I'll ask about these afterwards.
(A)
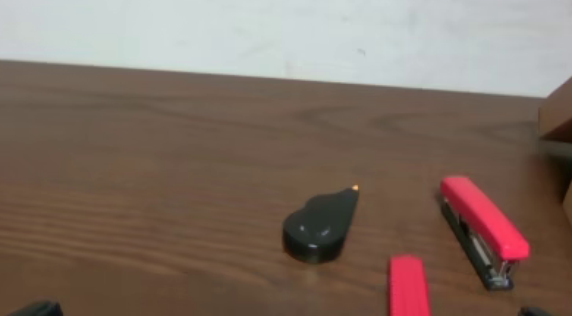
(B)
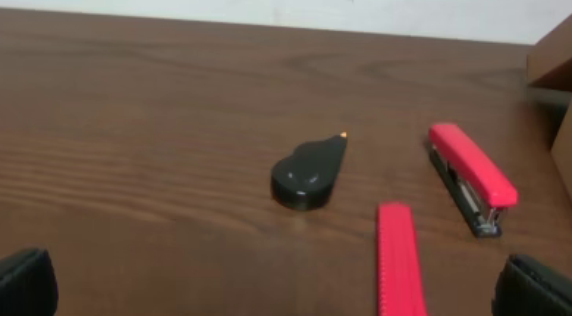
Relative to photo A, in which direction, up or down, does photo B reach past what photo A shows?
down
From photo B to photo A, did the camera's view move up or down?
up
